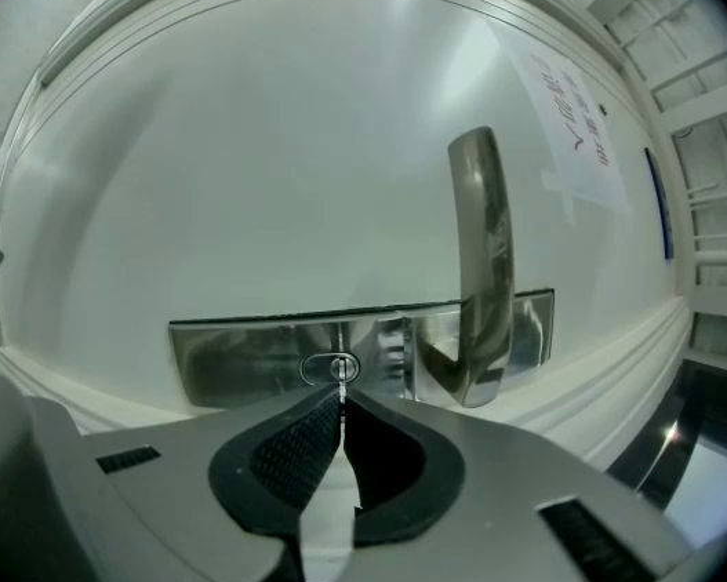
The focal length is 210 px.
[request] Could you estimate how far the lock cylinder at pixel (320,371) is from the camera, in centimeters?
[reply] 14.3cm.
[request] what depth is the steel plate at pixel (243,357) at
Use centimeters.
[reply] 13.2cm.
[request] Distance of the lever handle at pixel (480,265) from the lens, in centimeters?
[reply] 10.9cm.
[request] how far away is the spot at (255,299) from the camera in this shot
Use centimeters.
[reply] 13.9cm.
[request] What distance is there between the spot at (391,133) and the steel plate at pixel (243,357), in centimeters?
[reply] 21.1cm.
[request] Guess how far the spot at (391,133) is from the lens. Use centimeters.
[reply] 14.6cm.
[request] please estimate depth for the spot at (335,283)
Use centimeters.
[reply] 14.5cm.
